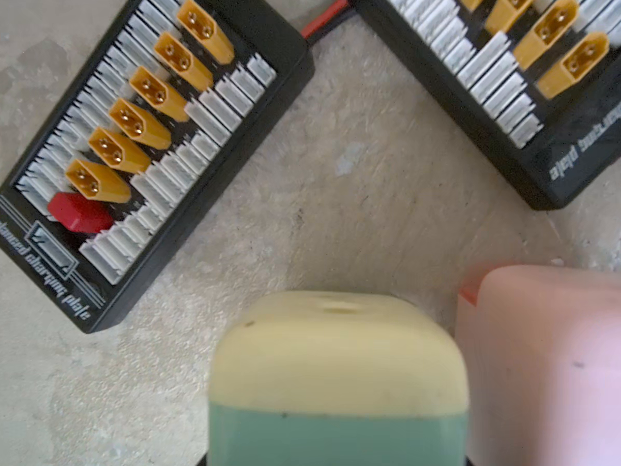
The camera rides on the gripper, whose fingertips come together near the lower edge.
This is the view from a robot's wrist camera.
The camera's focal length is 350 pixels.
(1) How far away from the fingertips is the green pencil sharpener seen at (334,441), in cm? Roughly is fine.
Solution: Approximately 4cm.
